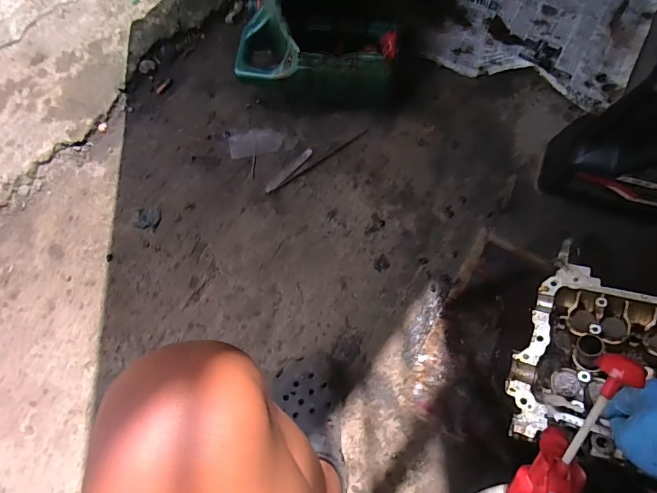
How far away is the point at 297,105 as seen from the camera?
744mm

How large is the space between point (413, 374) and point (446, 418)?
0.079m

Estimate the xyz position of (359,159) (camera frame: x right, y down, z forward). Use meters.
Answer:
(0.054, -0.153, 0.709)

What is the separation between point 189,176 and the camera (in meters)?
0.711

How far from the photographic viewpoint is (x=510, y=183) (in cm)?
68.0

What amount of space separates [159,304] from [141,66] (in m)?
0.457

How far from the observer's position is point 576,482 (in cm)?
32.6

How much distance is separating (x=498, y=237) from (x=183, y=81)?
634 mm

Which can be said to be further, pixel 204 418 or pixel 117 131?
pixel 117 131

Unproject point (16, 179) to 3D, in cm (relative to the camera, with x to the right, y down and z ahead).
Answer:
(-55.2, -11.8, 71.4)

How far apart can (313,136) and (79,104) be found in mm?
437

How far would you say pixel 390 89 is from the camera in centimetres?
67.2

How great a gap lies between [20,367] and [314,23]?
2.515 ft

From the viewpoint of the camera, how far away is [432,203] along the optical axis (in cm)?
68.4

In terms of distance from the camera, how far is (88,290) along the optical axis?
66.0 cm

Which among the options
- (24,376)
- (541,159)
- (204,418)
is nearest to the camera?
(204,418)

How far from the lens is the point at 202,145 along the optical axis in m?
0.725

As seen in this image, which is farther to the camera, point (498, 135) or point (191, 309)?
point (498, 135)

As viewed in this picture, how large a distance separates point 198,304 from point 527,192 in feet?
1.887

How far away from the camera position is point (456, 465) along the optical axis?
1.926 ft

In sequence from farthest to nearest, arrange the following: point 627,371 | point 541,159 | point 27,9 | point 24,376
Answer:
point 27,9, point 541,159, point 24,376, point 627,371

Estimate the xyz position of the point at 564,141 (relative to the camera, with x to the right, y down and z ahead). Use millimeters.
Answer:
(374, -167, 642)

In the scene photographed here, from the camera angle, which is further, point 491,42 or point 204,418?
point 491,42
